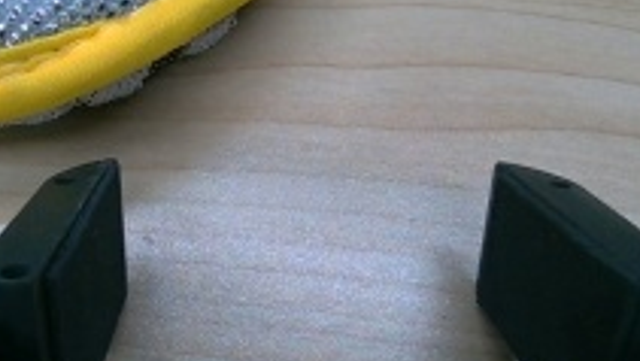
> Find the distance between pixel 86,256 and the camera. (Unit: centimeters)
7.4 centimeters, roughly.
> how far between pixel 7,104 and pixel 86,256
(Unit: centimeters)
About 4.1 centimeters, straight-line.
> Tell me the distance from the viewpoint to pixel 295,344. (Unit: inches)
4.1 inches from the camera.
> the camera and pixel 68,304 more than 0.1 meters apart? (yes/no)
no
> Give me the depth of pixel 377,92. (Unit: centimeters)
That's 13.1 centimeters.
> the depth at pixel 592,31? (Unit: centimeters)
The depth is 14.4 centimeters.
